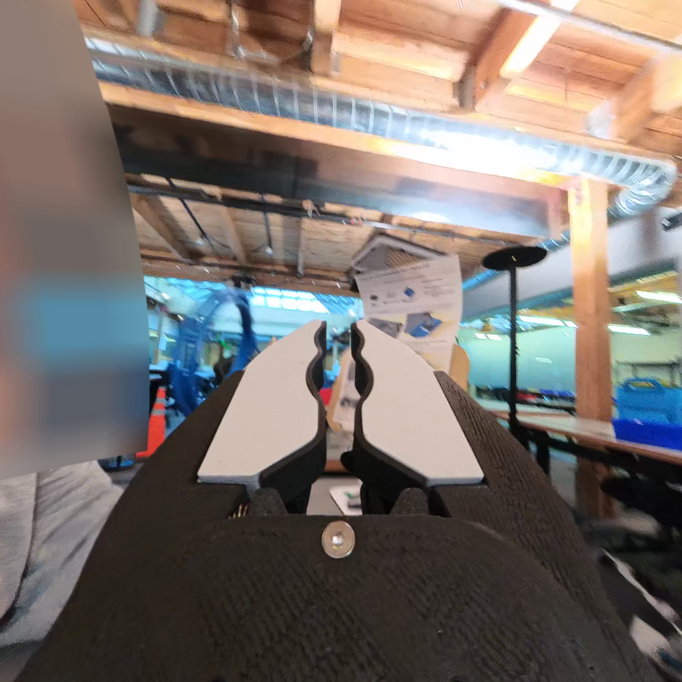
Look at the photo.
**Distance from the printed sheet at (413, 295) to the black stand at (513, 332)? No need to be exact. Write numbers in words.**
one hundred sixty-four centimetres

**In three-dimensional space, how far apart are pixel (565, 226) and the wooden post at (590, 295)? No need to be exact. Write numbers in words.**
eighty-seven centimetres

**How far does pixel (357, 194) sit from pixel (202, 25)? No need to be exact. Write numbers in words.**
one hundred fifty-seven centimetres

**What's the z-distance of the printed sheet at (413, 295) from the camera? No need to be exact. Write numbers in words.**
seventy-two centimetres

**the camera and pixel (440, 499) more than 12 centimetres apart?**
nope

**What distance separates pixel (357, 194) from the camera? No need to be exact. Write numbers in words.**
two hundred sixty-three centimetres

